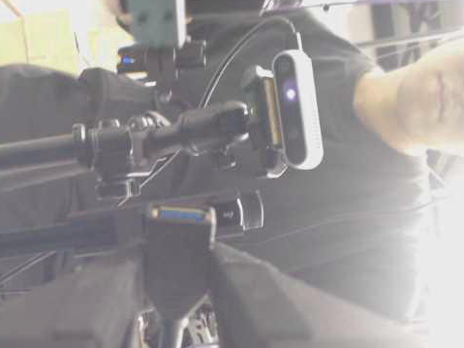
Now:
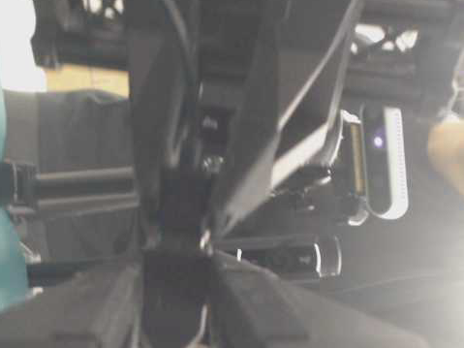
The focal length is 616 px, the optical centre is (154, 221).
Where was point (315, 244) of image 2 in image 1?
[237, 199]
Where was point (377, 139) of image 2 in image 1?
[289, 91]
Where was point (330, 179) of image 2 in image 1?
[248, 135]
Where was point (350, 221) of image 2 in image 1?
[269, 174]
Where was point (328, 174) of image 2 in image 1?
[247, 130]
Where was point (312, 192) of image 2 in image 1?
[233, 149]
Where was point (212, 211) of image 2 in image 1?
moved
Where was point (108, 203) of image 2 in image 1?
[32, 174]
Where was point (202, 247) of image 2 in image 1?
moved
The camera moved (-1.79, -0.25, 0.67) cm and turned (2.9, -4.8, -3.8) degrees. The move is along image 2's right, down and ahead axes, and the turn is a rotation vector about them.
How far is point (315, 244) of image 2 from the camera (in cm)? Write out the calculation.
In image 1: (237, 199)
Lens distortion: small
With the camera's turn undone = (237, 199) rotated by (-2.9, 4.8, 3.8) degrees = (290, 237)
Shift in x = 290 - 315 = -25 px
Pixels from centre = 290 - 154 = 136 px
Depth = (focal length * move right - pixels from centre * move ahead) / shift = (616 * (-1.79) - 136 * 0.67) / (-25) = (-1102.64 - 91.12) / (-25) = -1193.76 / (-25) = 47.8 cm
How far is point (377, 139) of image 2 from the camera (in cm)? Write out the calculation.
In image 1: (289, 91)
Lens distortion: small
With the camera's turn undone = (289, 91) rotated by (-2.9, 4.8, 3.8) degrees = (350, 132)
Shift in x = 350 - 377 = -27 px
Pixels from centre = 350 - 154 = 196 px
Depth = (focal length * move right - pixels from centre * move ahead) / shift = (616 * (-1.79) - 196 * 0.67) / (-27) = (-1102.64 - 131.32) / (-27) = -1233.96 / (-27) = 45.7 cm
